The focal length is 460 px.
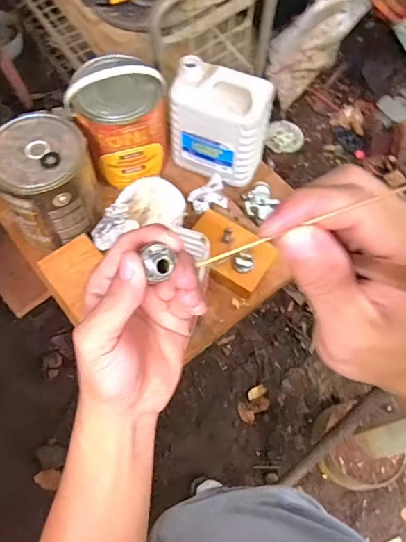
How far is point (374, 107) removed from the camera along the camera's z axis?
208.2 centimetres

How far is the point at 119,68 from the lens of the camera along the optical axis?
802 millimetres

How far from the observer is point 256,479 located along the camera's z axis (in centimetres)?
149.1

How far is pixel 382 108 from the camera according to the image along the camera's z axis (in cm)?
207.4

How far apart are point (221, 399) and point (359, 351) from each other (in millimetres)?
1412

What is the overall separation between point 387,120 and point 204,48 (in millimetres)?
1333

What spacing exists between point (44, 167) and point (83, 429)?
0.557m

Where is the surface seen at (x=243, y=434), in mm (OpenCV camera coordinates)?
(135, 543, 1533)

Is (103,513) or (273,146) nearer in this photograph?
(103,513)

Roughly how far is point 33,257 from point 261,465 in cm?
102.5

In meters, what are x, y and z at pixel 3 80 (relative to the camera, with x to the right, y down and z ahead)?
(-0.850, -0.810, 1.905)

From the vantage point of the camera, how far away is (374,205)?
7.60 inches

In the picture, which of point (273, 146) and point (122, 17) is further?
point (273, 146)

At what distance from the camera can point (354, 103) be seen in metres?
2.086

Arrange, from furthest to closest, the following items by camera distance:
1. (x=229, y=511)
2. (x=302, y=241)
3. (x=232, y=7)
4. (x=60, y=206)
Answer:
(x=232, y=7)
(x=60, y=206)
(x=229, y=511)
(x=302, y=241)

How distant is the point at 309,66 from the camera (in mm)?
1983

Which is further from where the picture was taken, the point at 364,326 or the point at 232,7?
the point at 232,7

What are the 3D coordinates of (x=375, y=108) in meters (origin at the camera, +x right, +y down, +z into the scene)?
(0.778, -0.732, 2.082)

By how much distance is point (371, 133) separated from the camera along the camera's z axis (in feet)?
6.749

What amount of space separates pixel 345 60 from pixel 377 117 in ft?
0.988

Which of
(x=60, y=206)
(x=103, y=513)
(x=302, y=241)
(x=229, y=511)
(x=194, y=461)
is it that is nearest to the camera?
(x=302, y=241)

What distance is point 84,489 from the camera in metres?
0.291

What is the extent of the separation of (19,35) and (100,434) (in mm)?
2513
